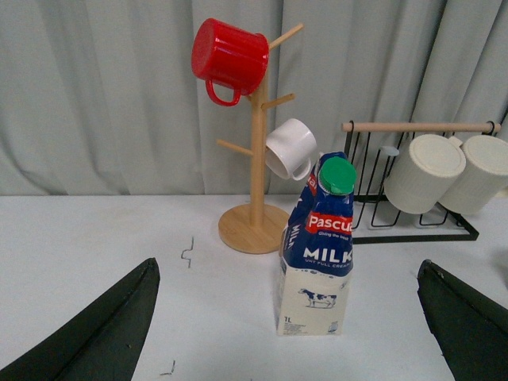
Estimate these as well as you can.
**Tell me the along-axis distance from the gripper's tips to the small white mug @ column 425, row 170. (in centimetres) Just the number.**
29

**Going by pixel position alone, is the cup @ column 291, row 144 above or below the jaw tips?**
Above.

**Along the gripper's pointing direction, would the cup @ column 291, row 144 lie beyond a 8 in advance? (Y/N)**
Y.

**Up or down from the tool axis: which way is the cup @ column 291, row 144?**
down

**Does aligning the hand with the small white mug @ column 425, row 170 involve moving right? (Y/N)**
Y.

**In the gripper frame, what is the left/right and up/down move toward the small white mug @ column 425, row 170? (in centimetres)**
21 to the right, then 11 down

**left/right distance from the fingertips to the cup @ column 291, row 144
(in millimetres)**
45 to the right

